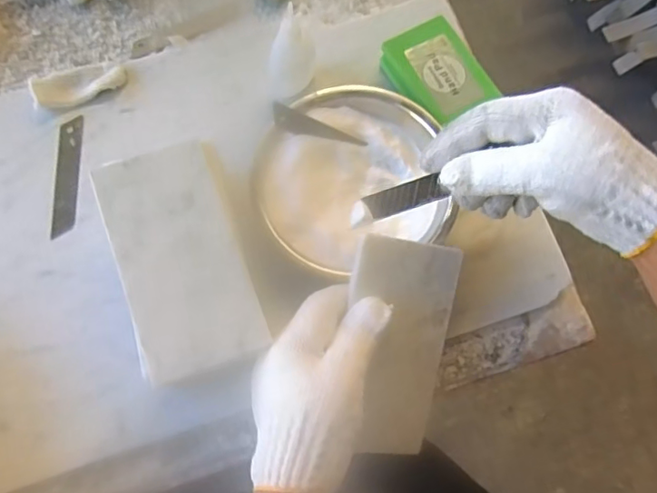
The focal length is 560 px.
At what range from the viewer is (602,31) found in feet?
4.60

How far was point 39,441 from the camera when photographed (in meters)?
0.40

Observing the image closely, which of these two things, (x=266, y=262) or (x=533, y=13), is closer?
(x=266, y=262)

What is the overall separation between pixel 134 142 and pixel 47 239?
0.10m

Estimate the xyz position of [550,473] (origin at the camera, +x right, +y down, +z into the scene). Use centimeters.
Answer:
(52.0, 53.1, 129.3)

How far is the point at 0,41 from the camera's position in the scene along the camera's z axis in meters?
0.50

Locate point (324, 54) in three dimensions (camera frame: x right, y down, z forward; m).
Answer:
(-0.003, -0.168, 0.495)

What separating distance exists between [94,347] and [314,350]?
17.7 cm

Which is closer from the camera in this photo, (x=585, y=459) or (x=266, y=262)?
(x=266, y=262)

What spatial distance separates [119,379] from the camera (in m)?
0.42

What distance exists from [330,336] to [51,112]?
301 mm

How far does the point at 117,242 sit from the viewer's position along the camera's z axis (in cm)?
37.1

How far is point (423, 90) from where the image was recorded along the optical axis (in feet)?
1.47

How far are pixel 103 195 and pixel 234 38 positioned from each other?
0.660ft

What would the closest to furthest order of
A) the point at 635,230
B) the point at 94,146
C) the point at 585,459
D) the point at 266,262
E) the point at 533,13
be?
the point at 635,230 → the point at 266,262 → the point at 94,146 → the point at 585,459 → the point at 533,13

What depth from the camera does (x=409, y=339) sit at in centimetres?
39.1

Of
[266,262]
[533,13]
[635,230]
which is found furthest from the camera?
[533,13]

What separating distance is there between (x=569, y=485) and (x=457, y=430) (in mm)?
312

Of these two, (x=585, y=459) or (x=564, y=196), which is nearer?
(x=564, y=196)

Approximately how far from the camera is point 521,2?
1.52 meters

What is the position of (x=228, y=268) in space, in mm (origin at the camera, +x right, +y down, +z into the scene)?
(-65, 14, 370)

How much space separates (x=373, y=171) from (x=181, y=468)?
262mm

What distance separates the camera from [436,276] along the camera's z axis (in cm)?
39.3
